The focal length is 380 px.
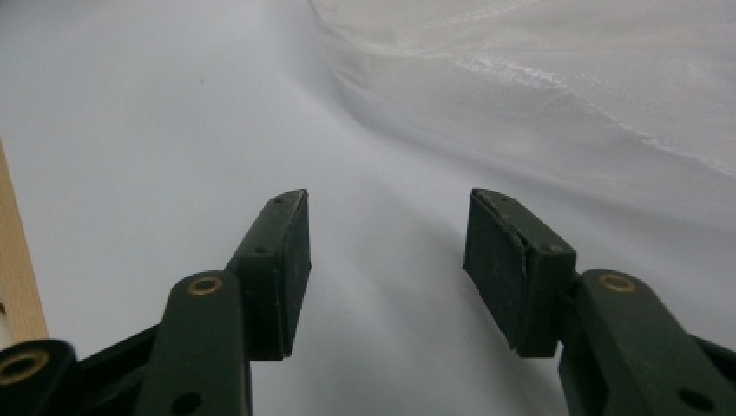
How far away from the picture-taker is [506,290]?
78 mm

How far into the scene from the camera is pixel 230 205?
0.156 m

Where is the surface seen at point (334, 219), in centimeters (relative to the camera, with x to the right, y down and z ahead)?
(-1.2, 0.4, 14.0)

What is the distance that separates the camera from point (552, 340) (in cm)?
7.3

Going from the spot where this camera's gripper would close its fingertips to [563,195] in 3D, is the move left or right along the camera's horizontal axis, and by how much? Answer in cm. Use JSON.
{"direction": "right", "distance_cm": 5.4}

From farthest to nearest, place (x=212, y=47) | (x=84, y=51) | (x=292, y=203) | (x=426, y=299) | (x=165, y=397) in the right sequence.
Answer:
(x=84, y=51) → (x=212, y=47) → (x=426, y=299) → (x=292, y=203) → (x=165, y=397)

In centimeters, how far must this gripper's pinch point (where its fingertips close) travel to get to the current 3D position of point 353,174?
4.1

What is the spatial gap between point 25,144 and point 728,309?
1.058 feet

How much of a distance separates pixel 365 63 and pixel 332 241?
84 mm

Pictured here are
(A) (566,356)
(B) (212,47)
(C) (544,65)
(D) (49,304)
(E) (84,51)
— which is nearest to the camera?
(A) (566,356)

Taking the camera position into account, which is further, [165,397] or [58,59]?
[58,59]

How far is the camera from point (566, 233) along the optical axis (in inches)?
4.55

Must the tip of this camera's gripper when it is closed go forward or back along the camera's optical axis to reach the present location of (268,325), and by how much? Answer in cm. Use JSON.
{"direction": "back", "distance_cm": 4.2}

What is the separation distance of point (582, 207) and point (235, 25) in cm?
19.6

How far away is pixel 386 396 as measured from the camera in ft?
0.359

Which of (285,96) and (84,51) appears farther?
(84,51)

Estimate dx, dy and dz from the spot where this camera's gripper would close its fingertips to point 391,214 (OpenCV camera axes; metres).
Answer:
(0.000, -0.004, 0.022)

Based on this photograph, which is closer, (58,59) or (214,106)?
(214,106)

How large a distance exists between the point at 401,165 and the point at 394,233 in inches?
1.06

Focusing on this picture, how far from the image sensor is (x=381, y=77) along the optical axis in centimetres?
16.2

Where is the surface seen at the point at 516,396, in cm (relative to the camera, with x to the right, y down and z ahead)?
(4.0, 5.1, 10.1)

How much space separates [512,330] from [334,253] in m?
0.071

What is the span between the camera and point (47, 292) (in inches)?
6.50

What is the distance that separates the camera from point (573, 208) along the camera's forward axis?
118 mm

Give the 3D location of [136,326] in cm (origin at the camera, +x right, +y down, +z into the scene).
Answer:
(-8.9, 4.6, 14.4)

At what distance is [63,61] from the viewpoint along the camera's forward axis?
247 mm

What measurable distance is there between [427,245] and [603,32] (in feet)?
0.344
